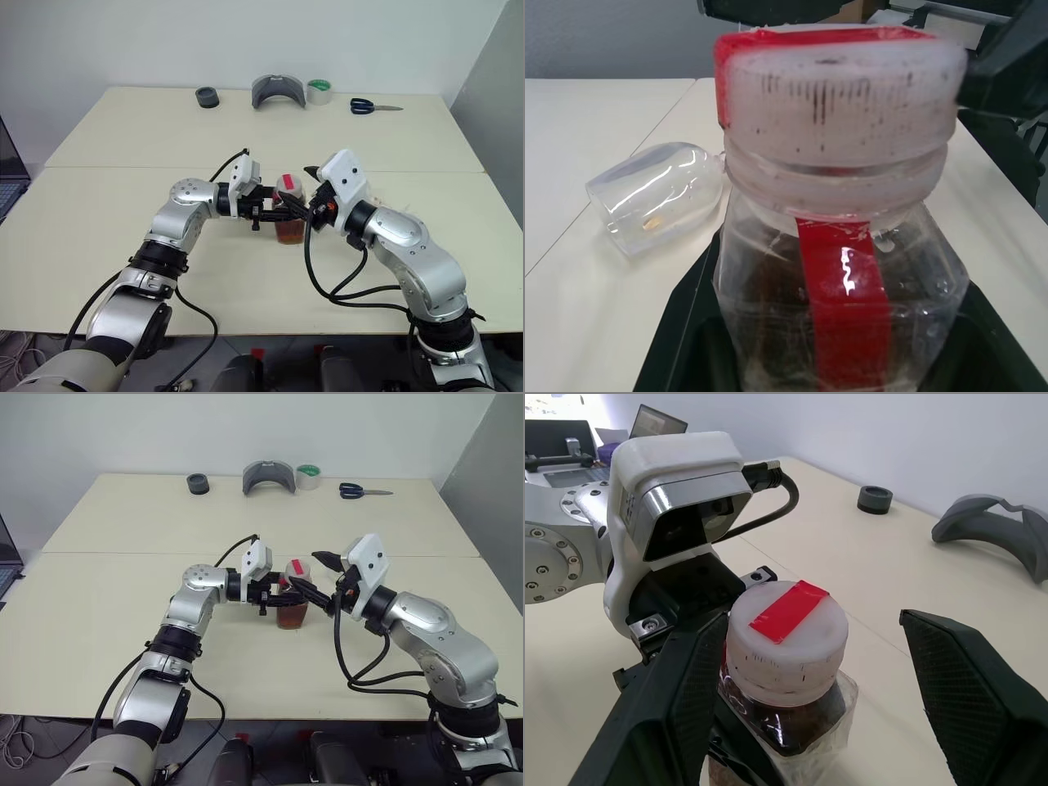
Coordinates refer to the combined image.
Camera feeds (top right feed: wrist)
the point at (990,242) z distance from camera = 25.3 centimeters.
the point at (627,214) to the point at (1004,326) straight line = 22.5 centimeters.
depth of the point at (684,182) = 24.5 centimeters.
